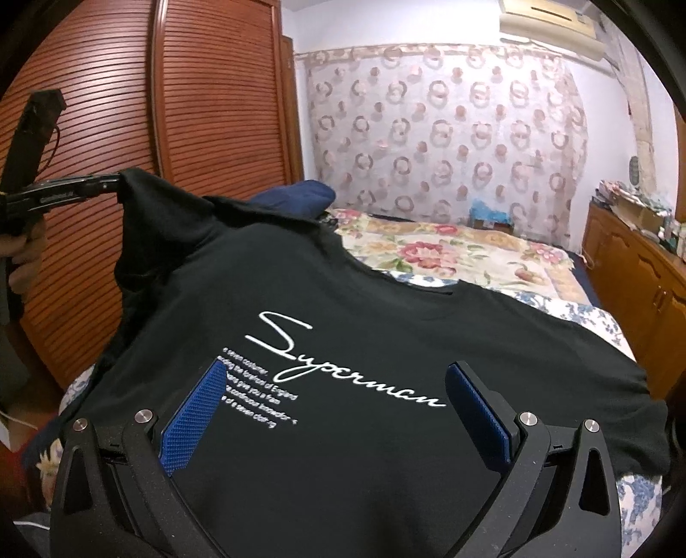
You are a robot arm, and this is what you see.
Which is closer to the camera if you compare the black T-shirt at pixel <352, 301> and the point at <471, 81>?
I'd say the black T-shirt at pixel <352, 301>.
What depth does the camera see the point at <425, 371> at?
Close to 9 inches.
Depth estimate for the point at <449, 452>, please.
Looks like 6 inches.
